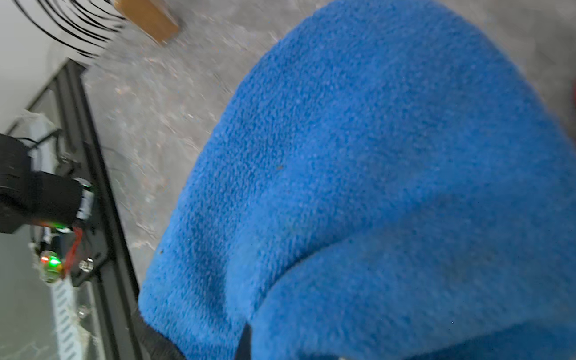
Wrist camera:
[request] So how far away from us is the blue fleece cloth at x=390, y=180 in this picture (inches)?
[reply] 3.1 in
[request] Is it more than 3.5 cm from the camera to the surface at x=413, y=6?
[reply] yes
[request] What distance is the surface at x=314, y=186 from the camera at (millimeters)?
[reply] 85 mm
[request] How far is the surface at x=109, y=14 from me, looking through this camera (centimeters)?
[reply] 53.4 cm
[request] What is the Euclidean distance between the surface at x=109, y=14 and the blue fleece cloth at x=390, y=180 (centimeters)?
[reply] 65.2 cm
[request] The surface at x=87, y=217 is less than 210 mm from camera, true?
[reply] no
